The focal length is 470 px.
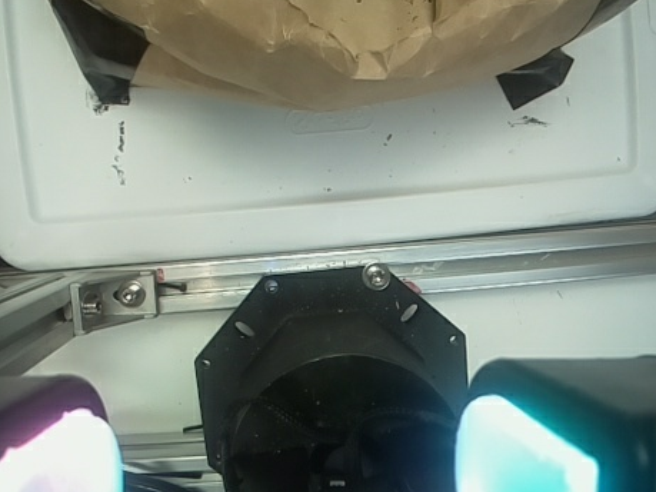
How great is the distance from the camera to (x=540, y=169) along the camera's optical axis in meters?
0.27

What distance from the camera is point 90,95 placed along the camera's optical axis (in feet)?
0.80

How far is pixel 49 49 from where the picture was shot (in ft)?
0.79

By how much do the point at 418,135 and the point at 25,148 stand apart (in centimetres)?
21.8

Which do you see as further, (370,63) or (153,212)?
(153,212)

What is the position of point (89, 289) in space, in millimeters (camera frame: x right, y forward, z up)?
(-126, 237, -23)

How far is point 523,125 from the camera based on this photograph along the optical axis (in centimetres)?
26.3

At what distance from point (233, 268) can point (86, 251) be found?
0.274ft

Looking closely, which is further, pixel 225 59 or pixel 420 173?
pixel 420 173

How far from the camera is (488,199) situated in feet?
0.86

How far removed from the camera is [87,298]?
0.781 feet

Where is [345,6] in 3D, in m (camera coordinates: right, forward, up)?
(0.010, 0.251, 0.129)

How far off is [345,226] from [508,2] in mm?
137

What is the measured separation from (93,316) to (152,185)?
7.8 centimetres

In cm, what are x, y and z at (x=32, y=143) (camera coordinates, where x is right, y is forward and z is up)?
(-16.5, 24.3, 5.7)

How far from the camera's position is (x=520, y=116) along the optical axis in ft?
0.86

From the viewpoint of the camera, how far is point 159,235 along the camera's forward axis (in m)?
0.25

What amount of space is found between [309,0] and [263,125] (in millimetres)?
71

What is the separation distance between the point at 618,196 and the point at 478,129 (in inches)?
3.42

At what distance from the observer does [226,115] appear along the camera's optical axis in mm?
252

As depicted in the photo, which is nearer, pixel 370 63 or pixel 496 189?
pixel 370 63
